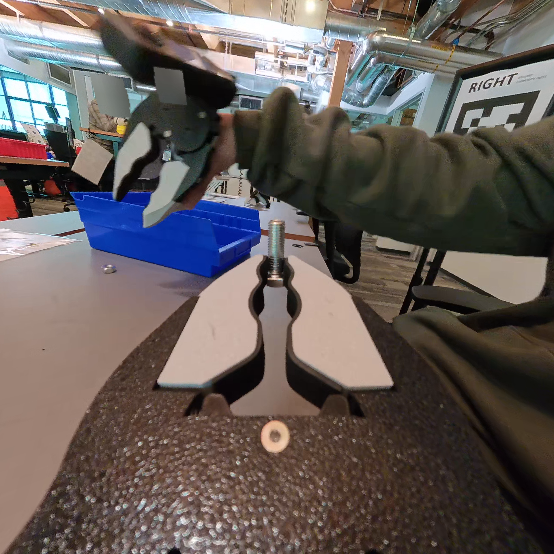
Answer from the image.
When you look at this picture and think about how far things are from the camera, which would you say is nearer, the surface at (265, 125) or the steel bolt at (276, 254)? The steel bolt at (276, 254).
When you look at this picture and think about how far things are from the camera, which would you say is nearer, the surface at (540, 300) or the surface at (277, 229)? The surface at (277, 229).
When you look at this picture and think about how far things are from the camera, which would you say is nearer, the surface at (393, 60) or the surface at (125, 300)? The surface at (125, 300).
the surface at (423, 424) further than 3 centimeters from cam Yes.
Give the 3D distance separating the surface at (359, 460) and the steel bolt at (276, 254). 9.9 centimeters.
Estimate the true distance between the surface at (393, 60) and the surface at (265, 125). 389.3 centimeters.
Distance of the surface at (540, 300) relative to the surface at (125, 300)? 49.8 centimeters.
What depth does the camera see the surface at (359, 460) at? 4.6 centimeters.
